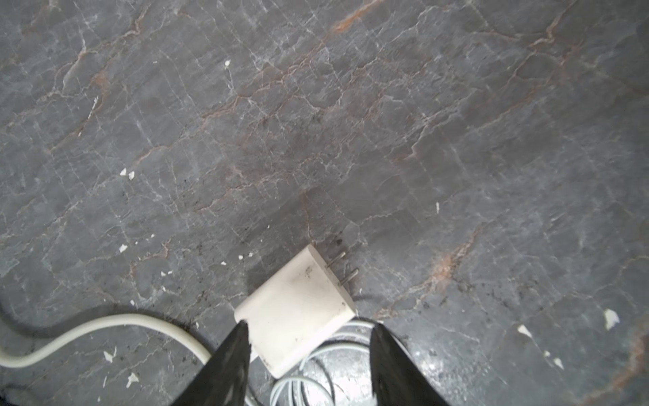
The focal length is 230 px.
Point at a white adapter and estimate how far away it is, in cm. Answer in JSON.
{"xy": [301, 306], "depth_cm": 13.0}
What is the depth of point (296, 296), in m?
0.131
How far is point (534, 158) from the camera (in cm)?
14.2
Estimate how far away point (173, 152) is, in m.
0.170
